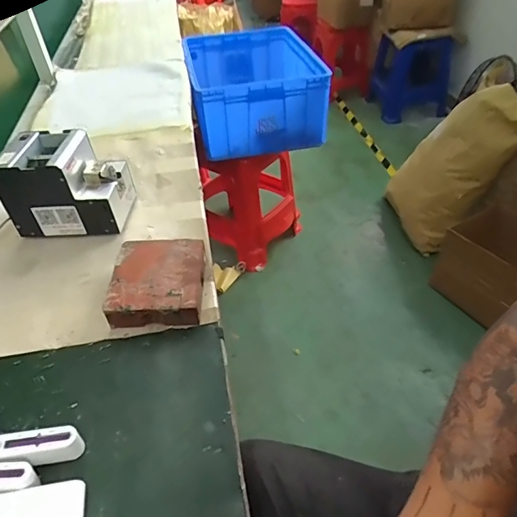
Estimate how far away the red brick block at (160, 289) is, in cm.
63.8
